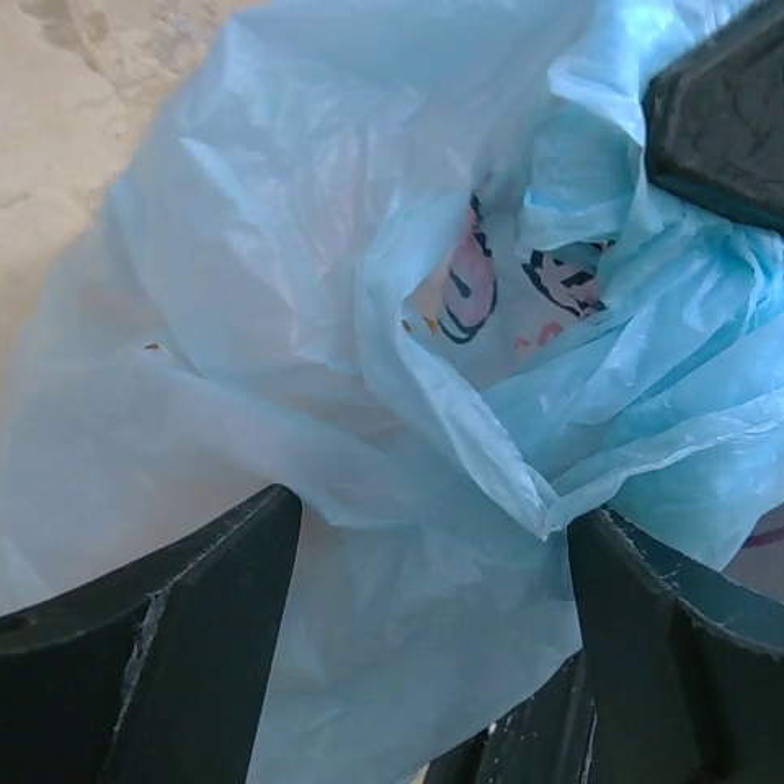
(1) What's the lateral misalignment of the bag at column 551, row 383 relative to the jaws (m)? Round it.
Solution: 0.02 m to the right
